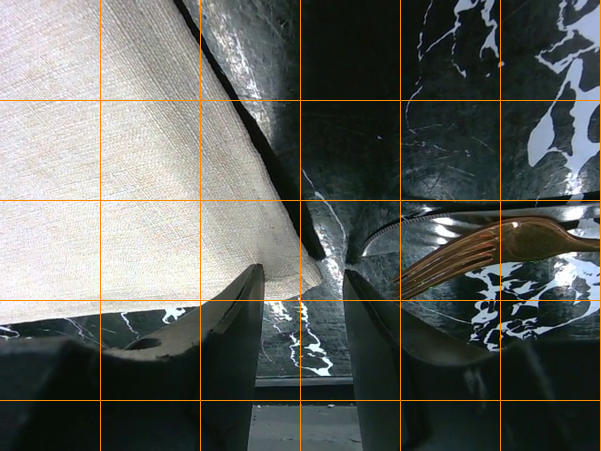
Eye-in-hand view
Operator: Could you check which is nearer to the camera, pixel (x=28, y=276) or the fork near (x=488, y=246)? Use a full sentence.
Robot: Weighing pixel (x=28, y=276) against the fork near (x=488, y=246) for camera distance, the nearer is the fork near (x=488, y=246).
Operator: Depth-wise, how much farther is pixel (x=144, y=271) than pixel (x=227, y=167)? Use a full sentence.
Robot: How much farther pixel (x=144, y=271) is than pixel (x=227, y=167) from the camera: 46 mm.
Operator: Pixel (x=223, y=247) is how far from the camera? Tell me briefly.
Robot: The camera depth at pixel (x=223, y=247) is 153 mm.
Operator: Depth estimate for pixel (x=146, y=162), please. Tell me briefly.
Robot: The camera's distance to pixel (x=146, y=162) comes out to 129 mm.
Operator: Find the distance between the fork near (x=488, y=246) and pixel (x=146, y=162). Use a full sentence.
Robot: Going straight from the fork near (x=488, y=246) to pixel (x=146, y=162) covers 124 mm.
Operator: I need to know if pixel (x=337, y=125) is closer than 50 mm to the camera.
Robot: No
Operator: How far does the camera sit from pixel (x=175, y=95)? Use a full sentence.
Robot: In this image, the depth of pixel (x=175, y=95) is roughly 110 mm.
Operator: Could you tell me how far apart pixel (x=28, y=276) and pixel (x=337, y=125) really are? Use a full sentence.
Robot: A string stretched from pixel (x=28, y=276) to pixel (x=337, y=125) would measure 187 mm.
